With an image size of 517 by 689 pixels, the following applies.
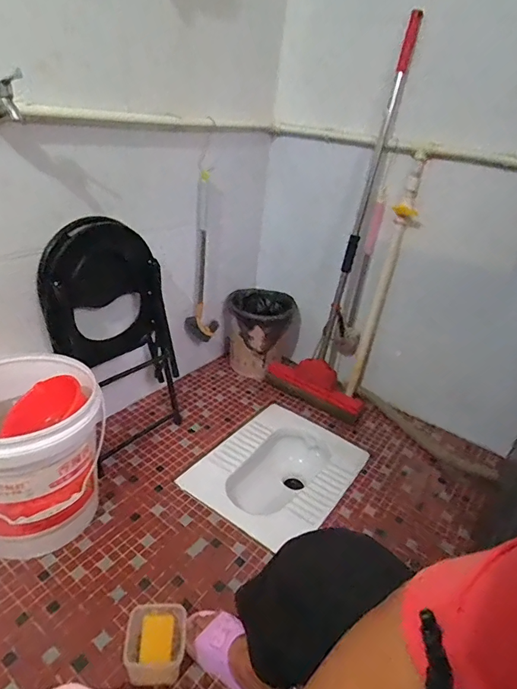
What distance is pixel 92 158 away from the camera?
1.007m

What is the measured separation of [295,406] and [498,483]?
647 mm

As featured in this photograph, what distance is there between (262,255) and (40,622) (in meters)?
1.262

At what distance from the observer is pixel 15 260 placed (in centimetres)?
93.6

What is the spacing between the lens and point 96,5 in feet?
2.941

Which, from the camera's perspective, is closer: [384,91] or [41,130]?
[41,130]

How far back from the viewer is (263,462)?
142.5 cm

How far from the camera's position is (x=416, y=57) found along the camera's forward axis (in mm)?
1210

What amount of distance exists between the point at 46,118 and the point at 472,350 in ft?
4.659

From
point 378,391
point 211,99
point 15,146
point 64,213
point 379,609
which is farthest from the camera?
point 378,391

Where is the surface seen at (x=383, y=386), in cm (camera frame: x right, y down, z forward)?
(50.8, 17.1, 176.5)

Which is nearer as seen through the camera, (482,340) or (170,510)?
(170,510)

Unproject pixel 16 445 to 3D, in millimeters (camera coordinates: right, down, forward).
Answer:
(-451, 188, 810)

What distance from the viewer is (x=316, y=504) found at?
3.875ft

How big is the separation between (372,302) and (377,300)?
0.062 feet

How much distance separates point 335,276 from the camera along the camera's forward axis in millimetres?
1437

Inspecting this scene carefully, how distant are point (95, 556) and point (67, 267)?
66.8cm

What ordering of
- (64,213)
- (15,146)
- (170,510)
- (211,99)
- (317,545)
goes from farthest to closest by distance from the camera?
(211,99) > (170,510) > (64,213) > (15,146) > (317,545)

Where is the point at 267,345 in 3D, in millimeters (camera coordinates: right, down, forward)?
(31, 2, 1536)

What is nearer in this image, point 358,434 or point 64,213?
point 64,213

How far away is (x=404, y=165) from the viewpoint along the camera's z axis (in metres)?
1.196

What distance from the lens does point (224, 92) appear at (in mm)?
1190

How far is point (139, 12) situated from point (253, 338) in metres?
0.949
